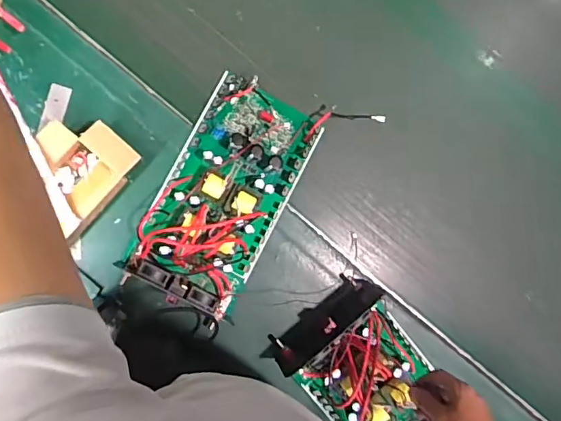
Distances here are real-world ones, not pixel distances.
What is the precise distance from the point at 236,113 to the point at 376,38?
26.3cm

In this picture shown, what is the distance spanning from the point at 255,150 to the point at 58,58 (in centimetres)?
33.0

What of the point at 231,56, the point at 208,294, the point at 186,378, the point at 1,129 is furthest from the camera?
the point at 231,56

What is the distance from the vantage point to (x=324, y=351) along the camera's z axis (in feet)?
2.326

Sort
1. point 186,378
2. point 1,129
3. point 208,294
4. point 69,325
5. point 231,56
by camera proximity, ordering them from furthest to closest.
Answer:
1. point 231,56
2. point 208,294
3. point 186,378
4. point 1,129
5. point 69,325

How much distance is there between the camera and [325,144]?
0.786m

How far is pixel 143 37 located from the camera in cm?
74.1

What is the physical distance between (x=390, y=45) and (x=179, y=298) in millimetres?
530

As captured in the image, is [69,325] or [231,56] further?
[231,56]

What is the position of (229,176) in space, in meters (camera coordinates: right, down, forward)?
(-0.076, -0.050, 0.708)

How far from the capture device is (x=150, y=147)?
72.8cm

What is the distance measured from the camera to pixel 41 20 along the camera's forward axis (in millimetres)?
706

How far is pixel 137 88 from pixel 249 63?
7.16 inches

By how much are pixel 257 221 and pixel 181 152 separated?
0.516 feet

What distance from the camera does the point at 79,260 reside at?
0.709 meters

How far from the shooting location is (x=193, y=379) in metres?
0.600

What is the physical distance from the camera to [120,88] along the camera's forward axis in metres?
0.722

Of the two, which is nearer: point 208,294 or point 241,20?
point 208,294

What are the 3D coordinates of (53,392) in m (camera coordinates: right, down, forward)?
(-0.103, 0.082, 0.213)

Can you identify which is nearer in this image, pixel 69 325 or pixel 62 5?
pixel 69 325

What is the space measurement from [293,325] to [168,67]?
453 mm

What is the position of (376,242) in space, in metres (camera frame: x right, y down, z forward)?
(0.159, 0.052, 0.804)

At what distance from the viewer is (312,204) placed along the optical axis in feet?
2.598
